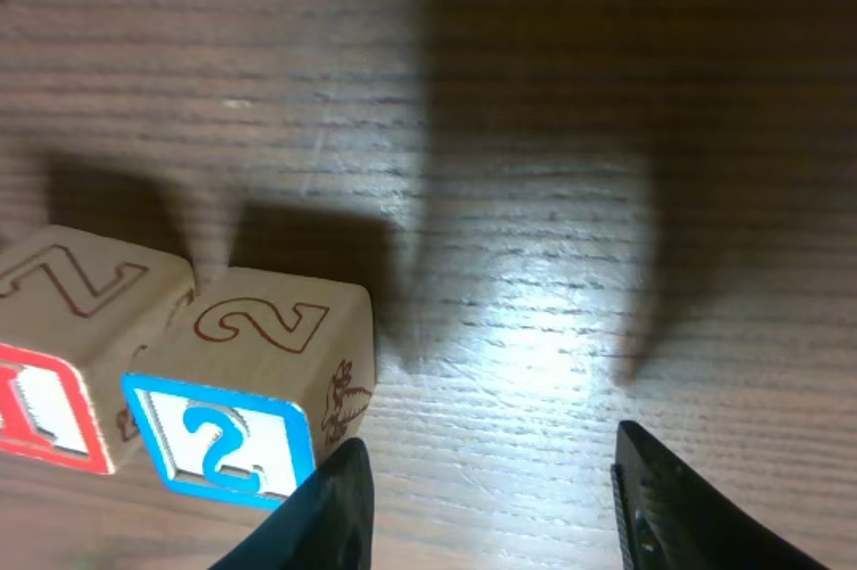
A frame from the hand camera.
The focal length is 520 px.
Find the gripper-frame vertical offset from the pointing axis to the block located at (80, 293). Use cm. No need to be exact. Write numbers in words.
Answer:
Three centimetres up.
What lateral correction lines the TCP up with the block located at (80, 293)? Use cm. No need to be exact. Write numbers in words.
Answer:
Seven centimetres to the left.
